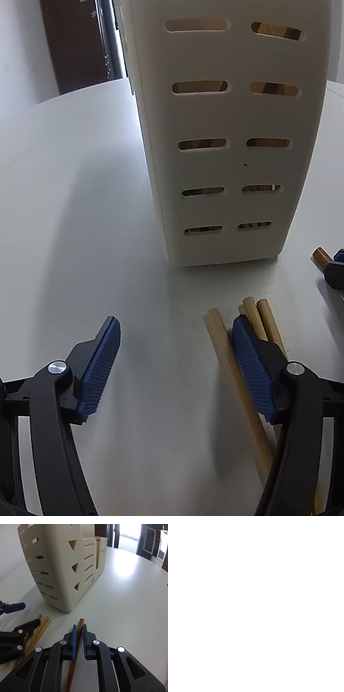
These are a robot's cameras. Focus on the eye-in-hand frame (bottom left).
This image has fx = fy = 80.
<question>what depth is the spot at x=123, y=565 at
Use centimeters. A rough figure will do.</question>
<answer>31 cm</answer>
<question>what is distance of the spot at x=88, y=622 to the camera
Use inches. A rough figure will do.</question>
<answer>6 in</answer>
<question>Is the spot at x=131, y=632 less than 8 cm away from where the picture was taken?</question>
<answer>No</answer>
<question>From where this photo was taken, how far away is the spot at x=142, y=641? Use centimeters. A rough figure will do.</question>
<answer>12 cm</answer>
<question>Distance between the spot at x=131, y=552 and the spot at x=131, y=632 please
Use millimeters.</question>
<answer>3211 mm</answer>
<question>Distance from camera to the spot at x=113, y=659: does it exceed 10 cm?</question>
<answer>No</answer>
